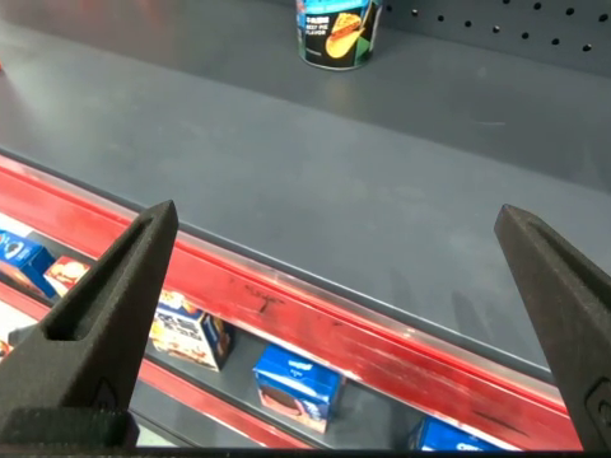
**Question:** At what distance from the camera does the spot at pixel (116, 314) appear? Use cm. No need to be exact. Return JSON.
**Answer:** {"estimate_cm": 8}

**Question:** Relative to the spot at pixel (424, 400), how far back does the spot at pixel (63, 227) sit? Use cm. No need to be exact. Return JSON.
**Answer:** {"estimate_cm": 6}

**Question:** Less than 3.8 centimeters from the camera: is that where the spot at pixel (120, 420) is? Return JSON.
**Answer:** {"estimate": false}

